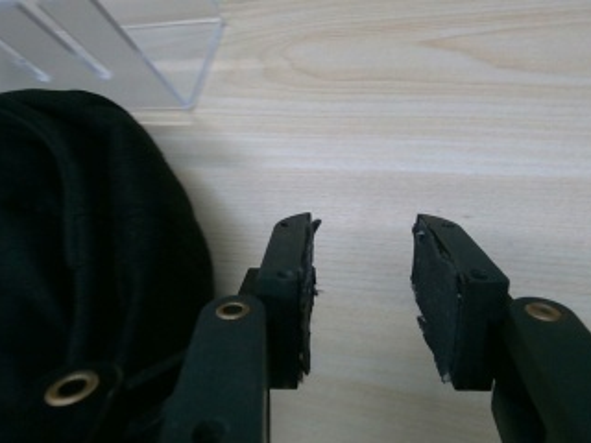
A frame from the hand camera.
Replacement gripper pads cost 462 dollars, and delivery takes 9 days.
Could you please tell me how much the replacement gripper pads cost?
The replacement gripper pads cost 462 dollars.
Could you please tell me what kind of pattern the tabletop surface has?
A pale wood grain
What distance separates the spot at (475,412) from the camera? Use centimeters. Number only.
11.8
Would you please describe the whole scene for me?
Two dark gripper fingers with worn inner pads reach over a light, wood-grained surface, with nothing held between them. A dark, soft-looking fabric item lies on the left, and part of a clear plastic object with slots is visible in the upper left corner.
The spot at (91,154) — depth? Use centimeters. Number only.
14.1
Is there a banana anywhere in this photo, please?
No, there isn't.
